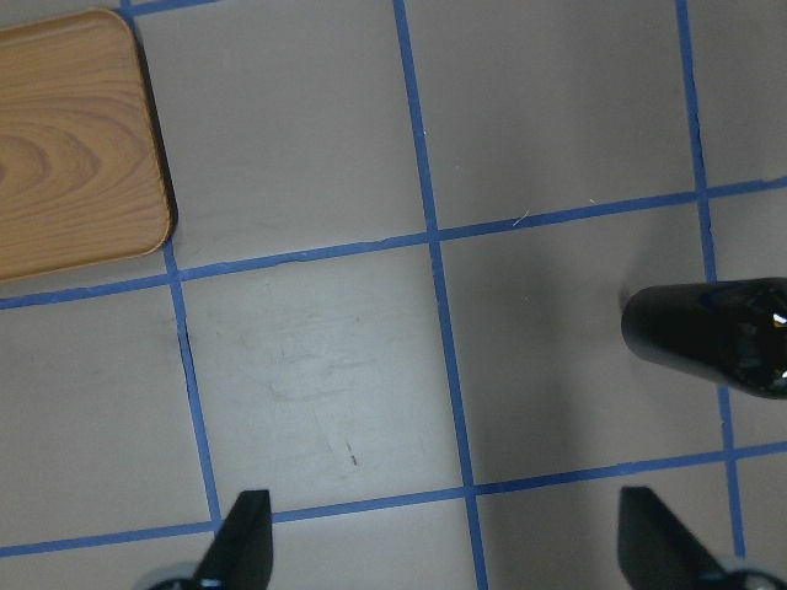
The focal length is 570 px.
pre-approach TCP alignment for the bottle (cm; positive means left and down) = [-18, -2]
